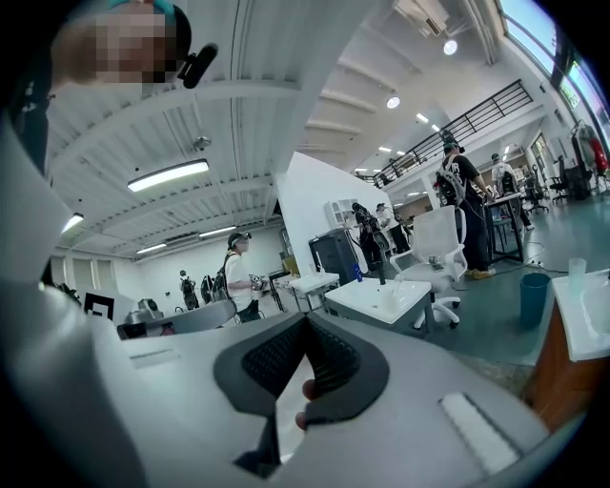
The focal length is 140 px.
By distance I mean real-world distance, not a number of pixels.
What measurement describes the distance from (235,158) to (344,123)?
19.433 ft

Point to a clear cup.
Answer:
[576, 268]

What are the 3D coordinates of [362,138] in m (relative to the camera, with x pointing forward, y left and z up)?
(5.994, -2.701, 5.047)

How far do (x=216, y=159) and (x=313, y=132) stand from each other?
5308 mm

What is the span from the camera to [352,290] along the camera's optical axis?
1084mm

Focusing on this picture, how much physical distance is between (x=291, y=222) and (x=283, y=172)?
934 millimetres

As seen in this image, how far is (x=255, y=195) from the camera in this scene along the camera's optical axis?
3.415 m

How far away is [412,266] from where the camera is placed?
1169 millimetres

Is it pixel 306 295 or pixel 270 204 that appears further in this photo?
pixel 270 204

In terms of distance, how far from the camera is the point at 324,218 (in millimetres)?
3483

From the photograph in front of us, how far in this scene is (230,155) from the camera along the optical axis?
5.973 ft

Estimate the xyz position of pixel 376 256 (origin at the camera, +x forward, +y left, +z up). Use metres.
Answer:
(2.937, -1.495, -0.351)

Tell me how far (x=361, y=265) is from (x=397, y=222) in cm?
224.3

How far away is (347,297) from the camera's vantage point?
3.157 feet

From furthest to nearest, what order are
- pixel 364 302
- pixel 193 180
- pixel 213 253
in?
pixel 213 253, pixel 193 180, pixel 364 302

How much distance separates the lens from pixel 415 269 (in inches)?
42.23

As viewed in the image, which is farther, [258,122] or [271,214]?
[271,214]

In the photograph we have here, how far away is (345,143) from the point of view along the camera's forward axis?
257.96 inches
